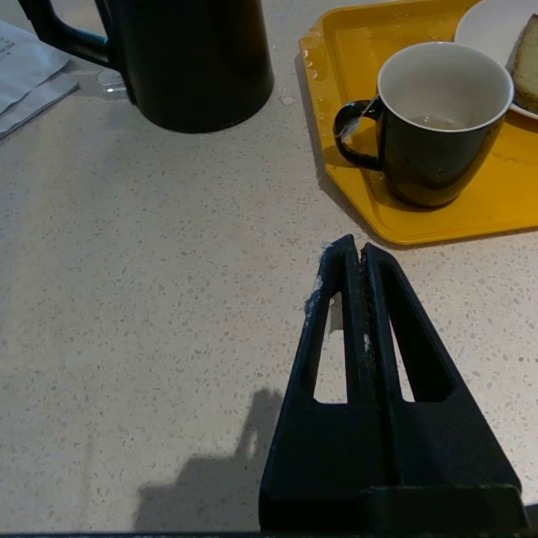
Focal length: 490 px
Suppose the picture is shown in a mirror. Does the mug at pixel (437, 107) then appear on the right? Answer: no
Which way should the camera turn, left or right, for the mug at pixel (437, 107) to leave the frame before whatever is at the centre of the current view does? Answer: left
